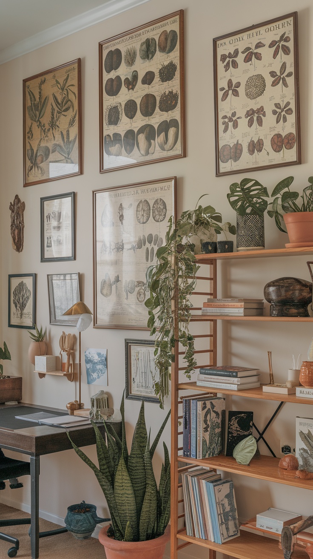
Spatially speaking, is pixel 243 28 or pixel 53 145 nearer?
pixel 243 28

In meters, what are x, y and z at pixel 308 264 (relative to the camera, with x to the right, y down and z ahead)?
(0.66, -0.06, 2.37)

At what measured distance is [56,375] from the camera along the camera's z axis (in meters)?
3.58

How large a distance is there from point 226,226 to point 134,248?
0.68 meters

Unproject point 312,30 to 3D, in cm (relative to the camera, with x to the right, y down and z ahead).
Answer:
(70, -111, 242)

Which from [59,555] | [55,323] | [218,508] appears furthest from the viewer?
[55,323]

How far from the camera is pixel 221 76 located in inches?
109

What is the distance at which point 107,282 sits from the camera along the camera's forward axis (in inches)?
130

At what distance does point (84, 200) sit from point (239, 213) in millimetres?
1346

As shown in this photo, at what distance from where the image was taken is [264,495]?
255 centimetres

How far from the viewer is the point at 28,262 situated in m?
3.88

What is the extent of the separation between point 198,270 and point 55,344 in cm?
129

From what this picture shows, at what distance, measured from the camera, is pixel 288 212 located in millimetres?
2420

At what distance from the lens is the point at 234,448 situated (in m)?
2.50

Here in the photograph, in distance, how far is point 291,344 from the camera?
8.19 feet

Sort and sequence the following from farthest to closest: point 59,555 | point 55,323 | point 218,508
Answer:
point 55,323 > point 59,555 > point 218,508

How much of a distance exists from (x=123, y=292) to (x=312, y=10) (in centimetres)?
175

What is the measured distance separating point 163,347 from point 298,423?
0.68 m

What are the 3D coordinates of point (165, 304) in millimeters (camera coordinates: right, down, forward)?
(43, 119, 2557)

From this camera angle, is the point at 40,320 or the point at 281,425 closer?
the point at 281,425

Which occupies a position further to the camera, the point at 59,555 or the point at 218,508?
the point at 59,555

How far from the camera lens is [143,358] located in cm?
310

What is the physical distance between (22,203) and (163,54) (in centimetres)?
153
